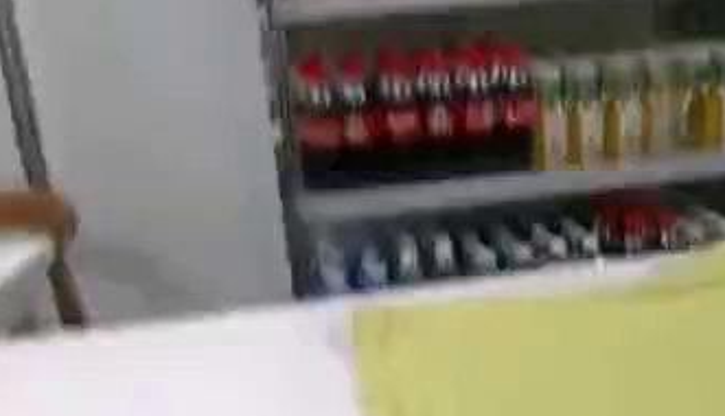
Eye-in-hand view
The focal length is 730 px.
i need the depth for point column 88, row 305
Answer: 1.93 m
i need the depth for point column 355, row 121
Answer: 1.33 m
i need the depth for point column 465, row 145
Answer: 1.39 m
i need the depth for point column 456, row 27
Answer: 1.65 m
i need the depth for point column 590, row 204
Answer: 1.55 m
i need the depth for point column 485, row 18
Answer: 1.66 m
